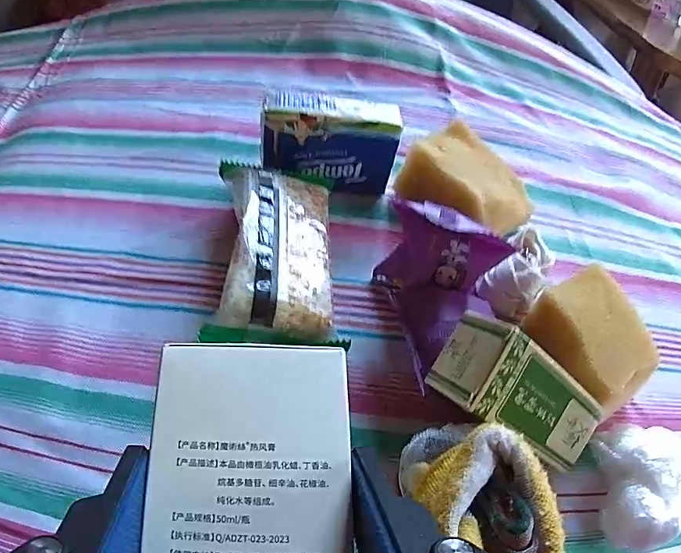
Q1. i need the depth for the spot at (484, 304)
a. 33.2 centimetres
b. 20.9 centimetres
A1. b.

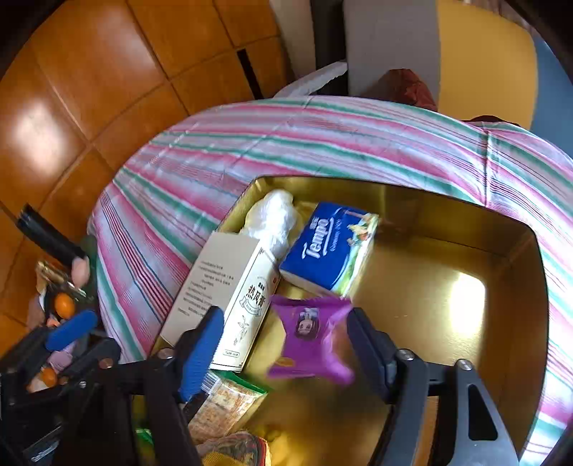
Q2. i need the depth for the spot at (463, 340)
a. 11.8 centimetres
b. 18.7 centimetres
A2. a.

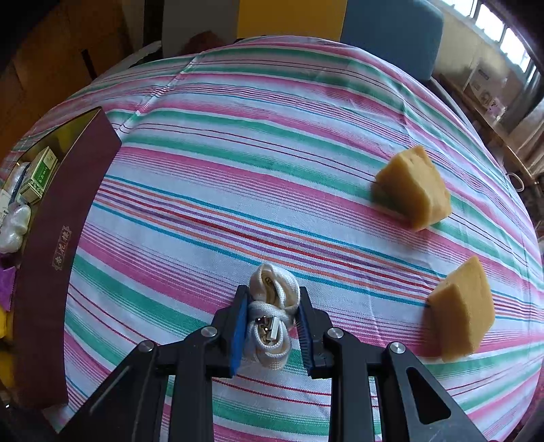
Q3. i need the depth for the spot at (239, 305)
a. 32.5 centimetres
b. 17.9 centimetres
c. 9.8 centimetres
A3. c.

